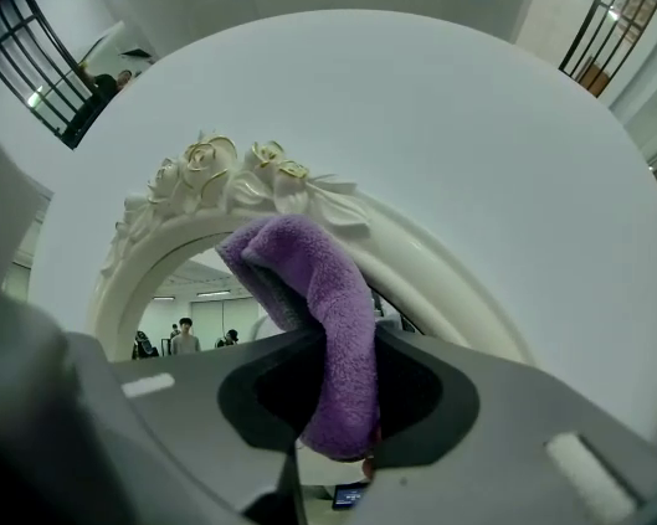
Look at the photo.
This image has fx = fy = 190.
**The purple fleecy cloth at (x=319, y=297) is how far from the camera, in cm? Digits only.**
10.1

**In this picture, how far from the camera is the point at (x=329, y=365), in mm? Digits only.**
93

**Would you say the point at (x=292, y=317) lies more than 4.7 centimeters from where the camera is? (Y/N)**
Y

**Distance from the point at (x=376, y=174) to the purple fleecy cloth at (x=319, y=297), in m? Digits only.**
0.100

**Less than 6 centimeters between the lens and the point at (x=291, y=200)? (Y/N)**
N

